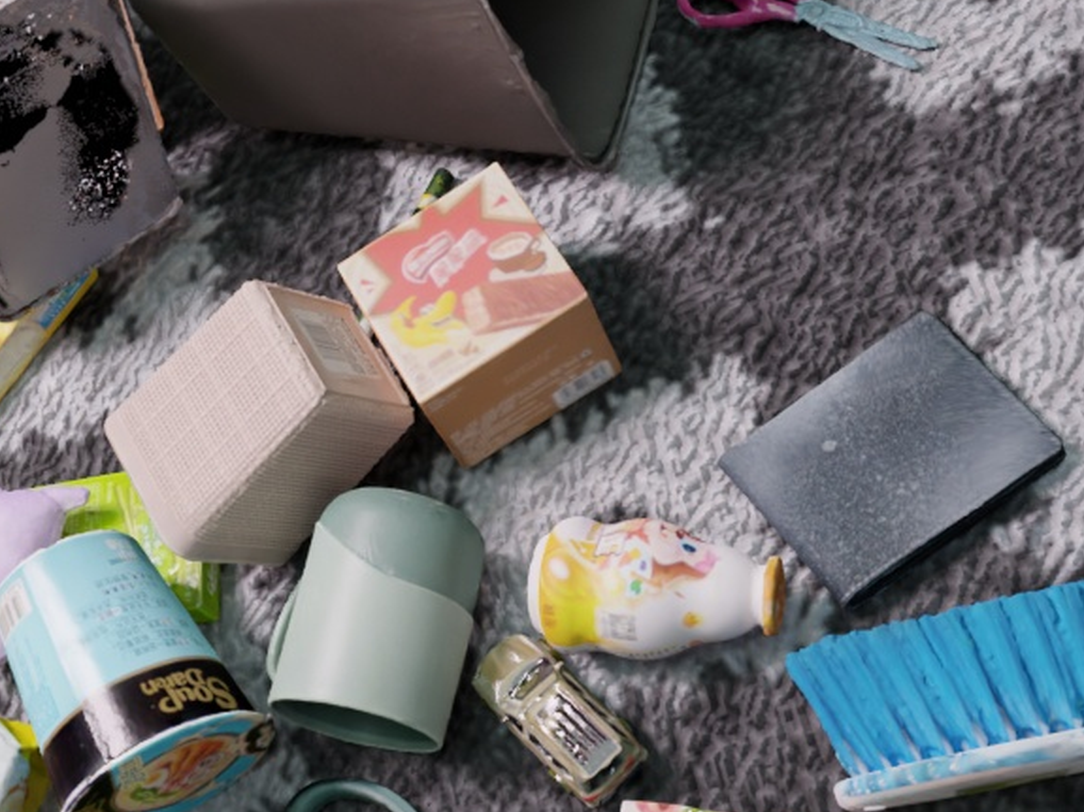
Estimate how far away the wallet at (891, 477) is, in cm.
77.8
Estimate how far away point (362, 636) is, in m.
0.77
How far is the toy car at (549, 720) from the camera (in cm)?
78.3
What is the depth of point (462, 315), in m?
0.80
